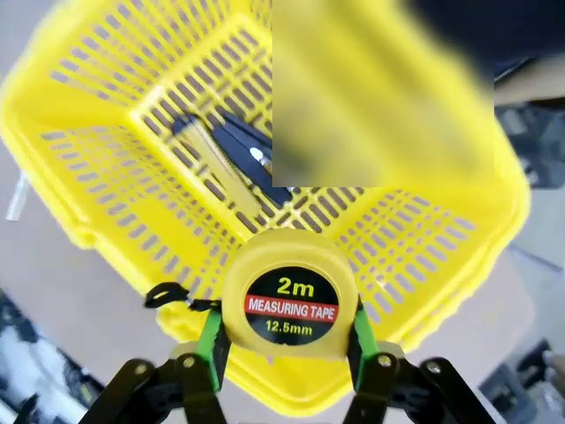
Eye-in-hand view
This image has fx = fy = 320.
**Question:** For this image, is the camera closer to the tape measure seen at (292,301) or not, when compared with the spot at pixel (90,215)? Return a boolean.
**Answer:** true

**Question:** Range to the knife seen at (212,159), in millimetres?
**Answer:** It's 353 mm away.

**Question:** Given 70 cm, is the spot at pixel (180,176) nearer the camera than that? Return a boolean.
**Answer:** true

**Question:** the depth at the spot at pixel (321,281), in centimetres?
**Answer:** Around 11.8 cm.

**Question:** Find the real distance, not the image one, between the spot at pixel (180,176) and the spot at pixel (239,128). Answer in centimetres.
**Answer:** Close to 8.7 cm.

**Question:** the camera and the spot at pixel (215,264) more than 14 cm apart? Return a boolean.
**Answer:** true

